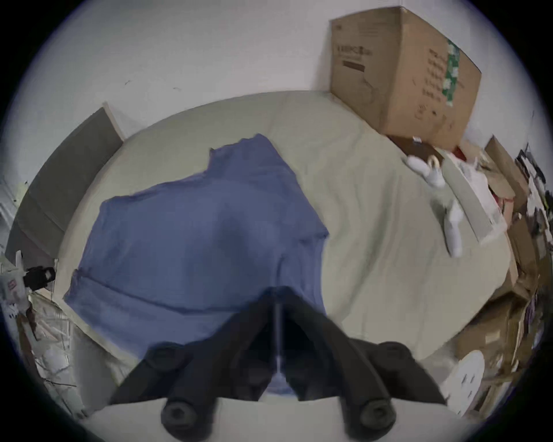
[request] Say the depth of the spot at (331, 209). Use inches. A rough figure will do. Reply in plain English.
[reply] The camera sees the spot at (331, 209) at a depth of 11 in.
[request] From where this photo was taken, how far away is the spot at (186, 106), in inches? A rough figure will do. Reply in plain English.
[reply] The z-distance from the camera to the spot at (186, 106) is 30 in.
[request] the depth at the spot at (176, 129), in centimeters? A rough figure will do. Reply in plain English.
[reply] The spot at (176, 129) appears at a camera distance of 62 cm.
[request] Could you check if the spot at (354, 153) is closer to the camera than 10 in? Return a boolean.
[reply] false
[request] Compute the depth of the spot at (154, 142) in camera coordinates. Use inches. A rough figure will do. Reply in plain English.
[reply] The spot at (154, 142) appears at a camera distance of 23 in.
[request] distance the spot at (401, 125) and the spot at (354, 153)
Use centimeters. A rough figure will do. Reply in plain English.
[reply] The spot at (401, 125) and the spot at (354, 153) are 29 cm apart.
